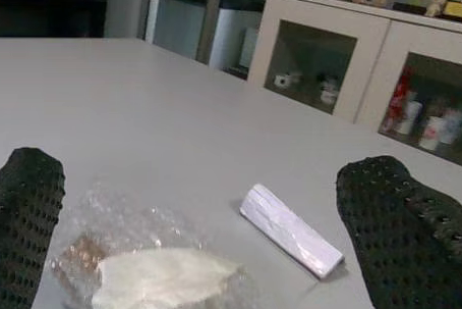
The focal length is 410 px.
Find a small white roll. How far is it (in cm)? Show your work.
Position in the image: (291, 229)
Edges: (246, 194), (332, 269)
Apparent size = sqrt((332 - 246)**2 + (269 - 194)**2) = 114 px
Actual size ~ 9.5 cm
Depth = focal length * actual size / apparent size = 410 * 9.5 / 114 = 34.2 cm
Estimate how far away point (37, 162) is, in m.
0.08
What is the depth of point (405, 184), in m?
0.08
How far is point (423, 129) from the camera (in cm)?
102.0
